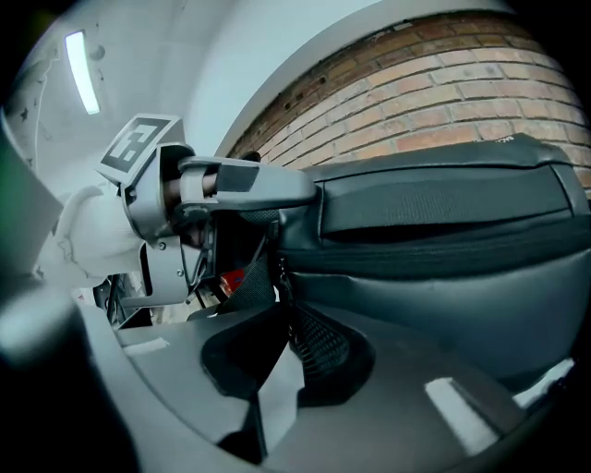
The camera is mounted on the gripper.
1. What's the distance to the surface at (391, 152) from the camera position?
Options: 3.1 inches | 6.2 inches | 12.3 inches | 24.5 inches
12.3 inches
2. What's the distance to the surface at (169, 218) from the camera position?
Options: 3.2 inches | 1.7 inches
3.2 inches
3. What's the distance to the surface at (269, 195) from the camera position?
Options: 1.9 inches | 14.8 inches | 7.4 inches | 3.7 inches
3.7 inches
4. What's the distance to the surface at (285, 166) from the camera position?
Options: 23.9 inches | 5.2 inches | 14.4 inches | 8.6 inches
23.9 inches
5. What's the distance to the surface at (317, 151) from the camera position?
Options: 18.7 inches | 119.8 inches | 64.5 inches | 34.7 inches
18.7 inches
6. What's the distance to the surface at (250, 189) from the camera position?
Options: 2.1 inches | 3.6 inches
3.6 inches
